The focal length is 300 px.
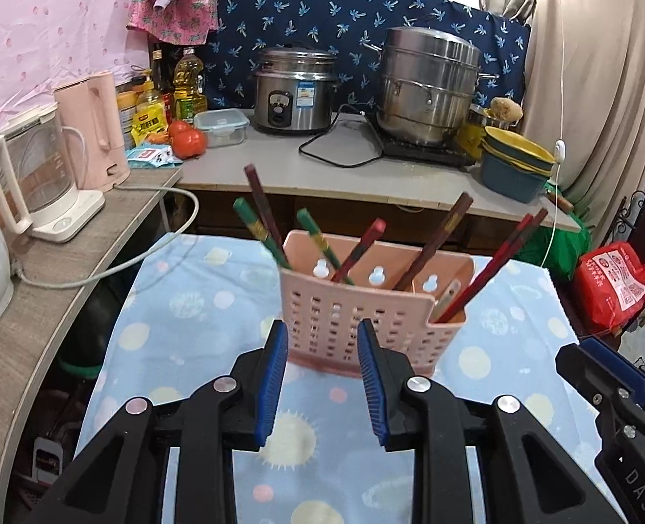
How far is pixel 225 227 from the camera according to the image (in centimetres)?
79.5

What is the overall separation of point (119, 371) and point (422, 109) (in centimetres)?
81.6

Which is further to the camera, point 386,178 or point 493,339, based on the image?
point 386,178

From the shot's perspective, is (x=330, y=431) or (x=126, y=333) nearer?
(x=330, y=431)

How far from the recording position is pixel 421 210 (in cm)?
72.2

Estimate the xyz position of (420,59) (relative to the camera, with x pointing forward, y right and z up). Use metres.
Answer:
(0.587, 0.241, 0.493)

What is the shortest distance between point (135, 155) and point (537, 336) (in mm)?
898

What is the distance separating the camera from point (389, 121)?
29.44 inches

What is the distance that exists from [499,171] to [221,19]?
41.27 inches

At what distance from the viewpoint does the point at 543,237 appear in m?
0.771

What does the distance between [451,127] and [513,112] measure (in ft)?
0.876

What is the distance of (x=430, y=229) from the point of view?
0.790m

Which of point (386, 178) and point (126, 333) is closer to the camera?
point (126, 333)

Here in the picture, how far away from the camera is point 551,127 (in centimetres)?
80.6

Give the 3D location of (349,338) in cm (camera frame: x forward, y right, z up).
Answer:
(29.0, 2.6, -7.6)

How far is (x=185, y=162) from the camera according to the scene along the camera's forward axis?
2.165 ft

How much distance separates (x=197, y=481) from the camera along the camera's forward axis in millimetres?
45

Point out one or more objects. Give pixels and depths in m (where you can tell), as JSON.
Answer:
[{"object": "pink utensil basket", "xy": [358, 314]}, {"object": "blue dotted cloth", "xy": [204, 323], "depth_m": 0.370}]
